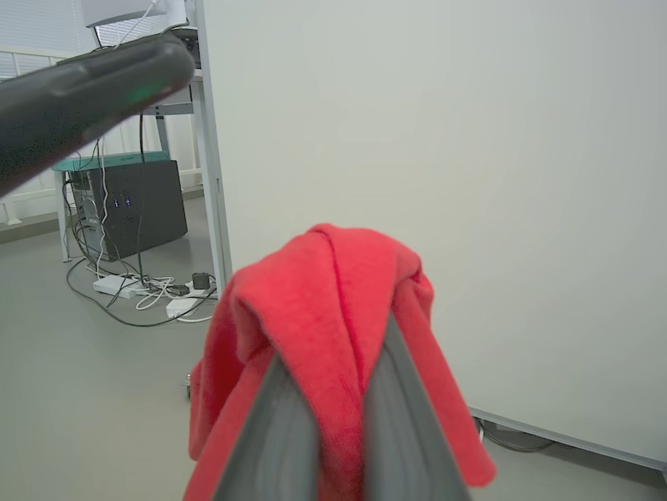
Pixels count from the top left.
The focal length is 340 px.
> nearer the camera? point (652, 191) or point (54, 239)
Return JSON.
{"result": "point (652, 191)"}
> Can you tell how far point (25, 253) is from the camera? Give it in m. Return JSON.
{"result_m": 1.93}
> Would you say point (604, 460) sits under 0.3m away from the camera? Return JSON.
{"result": false}
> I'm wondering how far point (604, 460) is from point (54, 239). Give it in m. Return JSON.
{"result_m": 2.83}
